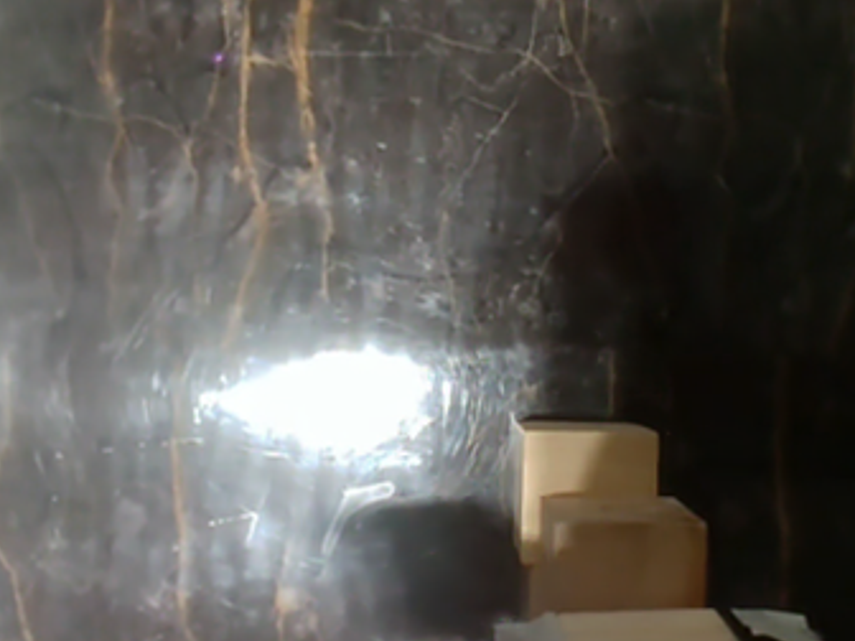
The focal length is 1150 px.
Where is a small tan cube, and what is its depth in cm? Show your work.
Location: (622, 545)
Edges: (538, 557), (706, 557)
Apparent size = 706 - 538 = 168 px
Actual size ≈ 3.2 cm
Depth = focal length × actual size / apparent size = 1150 × 3.2 / 168 = 21.9 cm
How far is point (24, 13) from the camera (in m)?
0.276
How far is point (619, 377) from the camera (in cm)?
28.0
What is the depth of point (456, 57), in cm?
27.6
